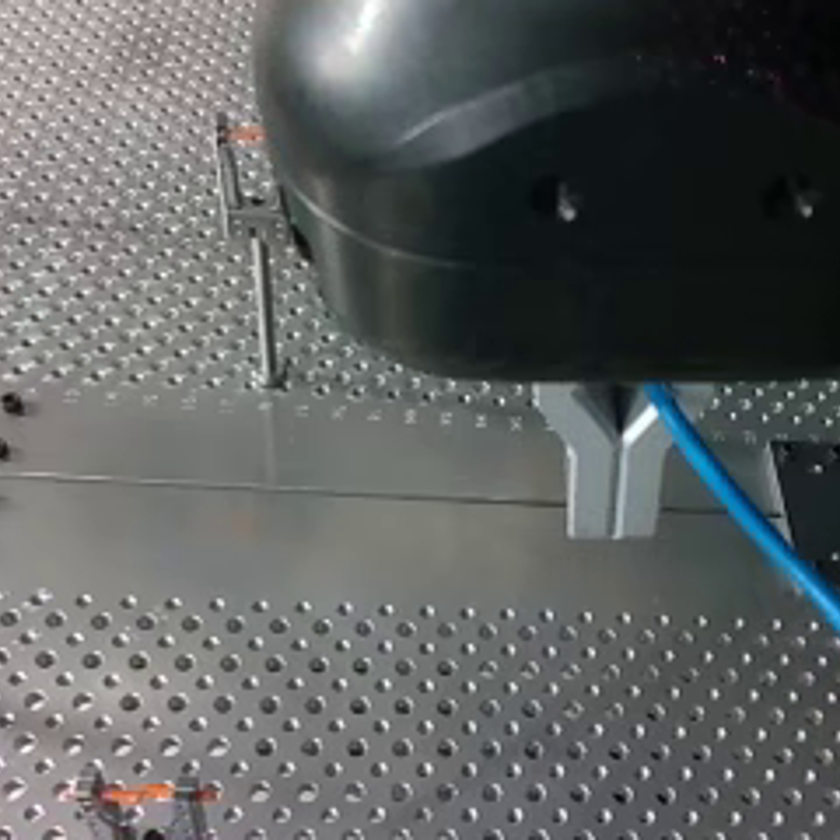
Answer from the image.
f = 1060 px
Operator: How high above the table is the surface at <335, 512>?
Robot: 0.0 cm.
